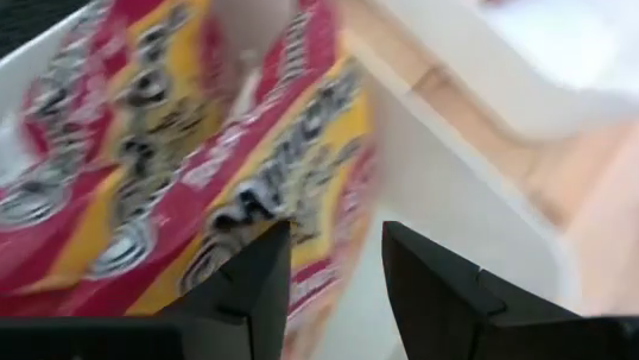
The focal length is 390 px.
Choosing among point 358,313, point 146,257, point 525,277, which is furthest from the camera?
point 358,313

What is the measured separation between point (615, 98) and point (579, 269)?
4.29 inches

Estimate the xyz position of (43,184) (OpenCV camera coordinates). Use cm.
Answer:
(-7.7, 0.1, 10.2)

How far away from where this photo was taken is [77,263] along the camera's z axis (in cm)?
9.7

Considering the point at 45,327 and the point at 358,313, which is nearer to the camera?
the point at 45,327

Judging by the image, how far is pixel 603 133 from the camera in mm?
283

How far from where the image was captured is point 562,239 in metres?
0.253

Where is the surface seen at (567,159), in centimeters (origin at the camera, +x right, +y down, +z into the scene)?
(16.9, -1.4, 27.0)

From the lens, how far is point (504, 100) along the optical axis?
23.7cm

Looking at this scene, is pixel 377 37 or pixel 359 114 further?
pixel 377 37

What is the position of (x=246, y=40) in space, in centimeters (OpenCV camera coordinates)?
(-3.3, -6.2, 16.8)

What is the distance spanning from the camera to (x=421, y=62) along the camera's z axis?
0.868 feet

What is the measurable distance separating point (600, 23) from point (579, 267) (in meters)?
0.189

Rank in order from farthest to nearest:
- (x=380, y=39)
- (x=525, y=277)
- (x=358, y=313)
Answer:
(x=380, y=39) → (x=358, y=313) → (x=525, y=277)

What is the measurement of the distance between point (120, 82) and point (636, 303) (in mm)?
314

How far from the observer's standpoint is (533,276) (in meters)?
0.160

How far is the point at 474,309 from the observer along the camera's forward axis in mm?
62

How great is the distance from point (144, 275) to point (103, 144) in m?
0.046

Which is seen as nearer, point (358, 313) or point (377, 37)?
point (358, 313)

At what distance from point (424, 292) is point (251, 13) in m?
0.135

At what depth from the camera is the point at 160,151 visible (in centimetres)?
12.7

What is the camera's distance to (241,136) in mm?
107

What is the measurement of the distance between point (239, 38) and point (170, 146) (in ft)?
0.212
